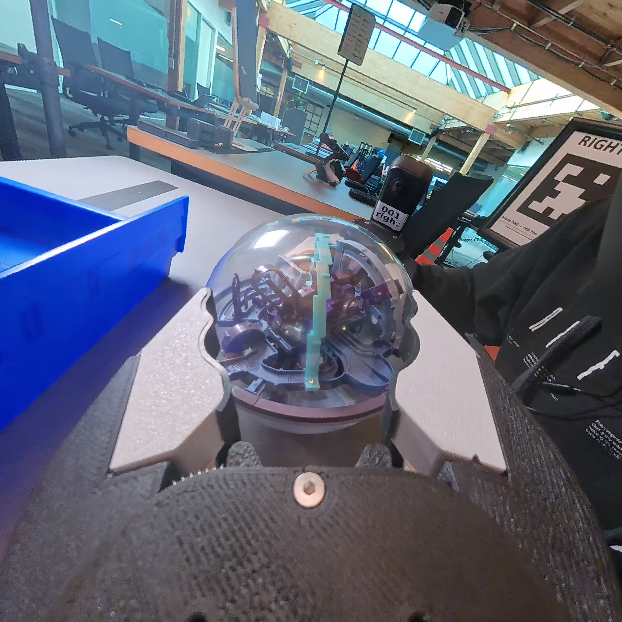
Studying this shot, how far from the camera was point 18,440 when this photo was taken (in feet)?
0.490

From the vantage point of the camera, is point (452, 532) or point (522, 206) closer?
point (452, 532)

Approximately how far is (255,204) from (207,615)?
750mm

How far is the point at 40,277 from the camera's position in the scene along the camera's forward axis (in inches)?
5.13

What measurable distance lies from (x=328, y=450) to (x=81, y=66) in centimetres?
432.8

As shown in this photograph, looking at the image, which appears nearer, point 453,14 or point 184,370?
point 184,370

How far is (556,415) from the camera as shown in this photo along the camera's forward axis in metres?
0.238

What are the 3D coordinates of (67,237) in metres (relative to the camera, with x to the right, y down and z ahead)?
(-0.276, -0.083, 0.295)

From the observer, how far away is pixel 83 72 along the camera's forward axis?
9.130ft

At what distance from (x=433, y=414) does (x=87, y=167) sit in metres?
0.722

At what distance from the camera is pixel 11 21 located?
137.82 inches

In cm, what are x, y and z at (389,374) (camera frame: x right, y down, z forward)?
(4.2, 3.4, 13.9)

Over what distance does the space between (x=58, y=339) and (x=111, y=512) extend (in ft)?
0.549

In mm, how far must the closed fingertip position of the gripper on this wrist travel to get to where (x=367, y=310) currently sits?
36

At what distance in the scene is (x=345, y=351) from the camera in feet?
0.445

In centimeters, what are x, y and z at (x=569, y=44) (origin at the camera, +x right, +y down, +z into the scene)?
(376.5, -388.3, 379.8)

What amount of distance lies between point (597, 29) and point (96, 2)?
7.403m

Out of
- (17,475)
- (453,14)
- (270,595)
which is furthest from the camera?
(453,14)

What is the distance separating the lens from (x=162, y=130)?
0.654 meters

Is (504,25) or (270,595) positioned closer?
(270,595)

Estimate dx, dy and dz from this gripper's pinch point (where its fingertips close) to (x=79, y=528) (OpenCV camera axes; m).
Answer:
(-0.043, 0.054, -0.105)

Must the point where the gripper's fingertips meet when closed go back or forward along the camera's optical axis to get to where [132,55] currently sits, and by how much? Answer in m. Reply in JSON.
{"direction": "forward", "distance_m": 4.271}

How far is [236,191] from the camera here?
0.718 metres

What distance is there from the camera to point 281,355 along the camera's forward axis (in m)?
0.131

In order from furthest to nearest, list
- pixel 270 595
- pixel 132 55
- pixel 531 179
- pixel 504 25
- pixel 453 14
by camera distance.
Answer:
pixel 132 55 > pixel 504 25 > pixel 453 14 > pixel 531 179 > pixel 270 595

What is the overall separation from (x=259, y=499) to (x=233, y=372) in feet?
0.282

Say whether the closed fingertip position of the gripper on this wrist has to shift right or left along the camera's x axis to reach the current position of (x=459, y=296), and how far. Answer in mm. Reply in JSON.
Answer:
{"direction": "right", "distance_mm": 249}
